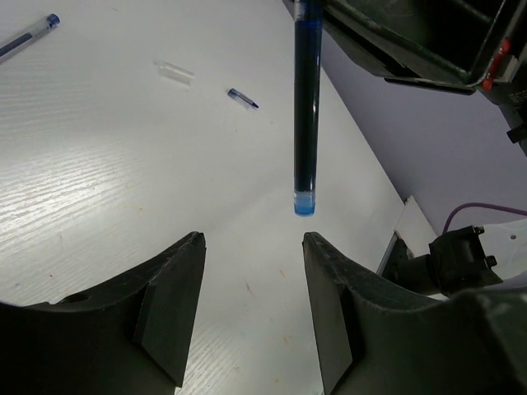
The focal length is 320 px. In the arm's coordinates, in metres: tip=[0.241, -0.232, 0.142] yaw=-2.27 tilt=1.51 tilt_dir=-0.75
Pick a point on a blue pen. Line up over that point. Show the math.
Blue pen: pixel (302, 90)
Going straight down, the gripper lands at: (134, 303)
Error right in the image ≈ -0.023 m, ignoring height (the point only appears right of the landing spot because of the viewpoint)
Error up in the image ≈ 0.030 m
Image right, in the arm's axes = (cos(yaw), sin(yaw)) = (cos(-2.27), sin(-2.27)) = (-0.644, -0.765)
Image up, in the arm's axes = (-sin(yaw), cos(yaw)) = (0.765, -0.644)
Move = error right × image right + error up × image up = -0.023 × (-0.644, -0.765) + 0.030 × (0.765, -0.644) = (0.038, -0.002) m
Goal = tip + move = (0.241, -0.232) + (0.038, -0.002) = (0.279, -0.234) m
Distance to move = √(0.038² + (-0.002)²) = 0.038 m
Lined up before the move (within 0.02 m)? 0.038 ≥ 0.02, so no
